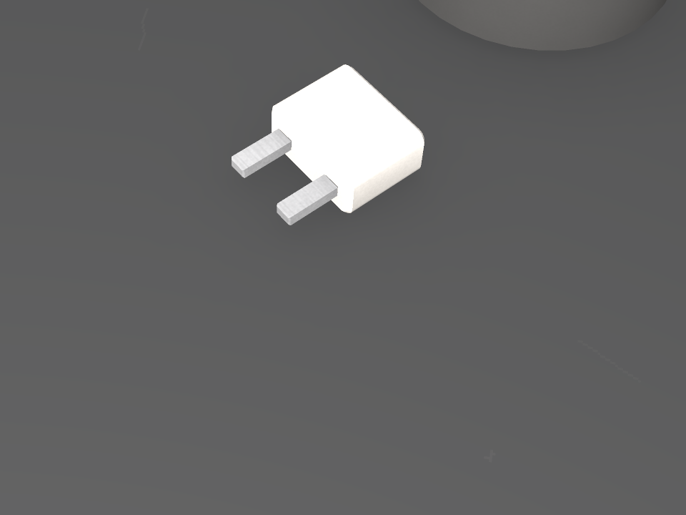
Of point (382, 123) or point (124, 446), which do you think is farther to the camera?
point (382, 123)

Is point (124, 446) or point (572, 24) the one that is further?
point (572, 24)

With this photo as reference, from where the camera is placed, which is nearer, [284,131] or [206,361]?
[206,361]

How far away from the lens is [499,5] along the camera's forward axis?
0.407m

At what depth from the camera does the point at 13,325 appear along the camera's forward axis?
0.357 metres

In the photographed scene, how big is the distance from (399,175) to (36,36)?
5.16 inches

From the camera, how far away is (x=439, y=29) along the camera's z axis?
1.406 ft

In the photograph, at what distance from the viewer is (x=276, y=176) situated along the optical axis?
391mm

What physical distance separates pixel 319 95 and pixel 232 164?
34mm

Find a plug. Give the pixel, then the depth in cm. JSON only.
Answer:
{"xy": [337, 144], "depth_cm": 37.6}

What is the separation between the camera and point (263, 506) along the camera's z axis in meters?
0.330

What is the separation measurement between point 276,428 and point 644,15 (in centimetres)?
19.0

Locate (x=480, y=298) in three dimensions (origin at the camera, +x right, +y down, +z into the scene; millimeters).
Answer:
(40, 12, 369)

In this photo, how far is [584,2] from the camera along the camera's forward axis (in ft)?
1.322

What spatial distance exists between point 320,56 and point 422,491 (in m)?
0.155

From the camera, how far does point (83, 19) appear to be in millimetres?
424

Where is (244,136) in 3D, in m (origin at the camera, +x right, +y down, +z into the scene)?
(-0.031, -0.038, 0.399)

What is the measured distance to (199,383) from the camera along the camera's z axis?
0.350 m
